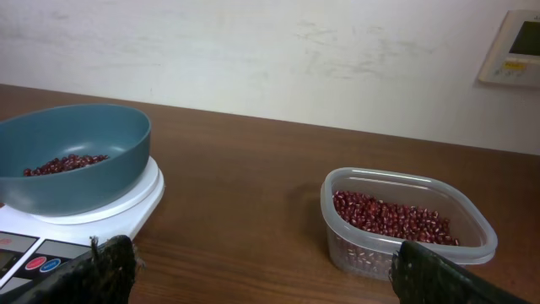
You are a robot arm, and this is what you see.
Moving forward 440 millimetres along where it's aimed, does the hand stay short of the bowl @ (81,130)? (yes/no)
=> no
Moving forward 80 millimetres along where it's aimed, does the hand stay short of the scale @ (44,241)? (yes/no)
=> yes
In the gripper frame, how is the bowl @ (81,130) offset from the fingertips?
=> In the end effector's own frame, reaching the bowl @ (81,130) takes a move of 250 millimetres left, 54 millimetres down and 268 millimetres forward.
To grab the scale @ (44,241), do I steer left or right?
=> I'd say left.
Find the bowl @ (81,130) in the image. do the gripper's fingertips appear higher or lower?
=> The gripper's fingertips are lower in the image.
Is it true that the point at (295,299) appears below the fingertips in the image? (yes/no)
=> Yes.
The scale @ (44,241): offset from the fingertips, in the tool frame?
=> The gripper should go 221 millimetres left, 120 millimetres down and 133 millimetres forward.
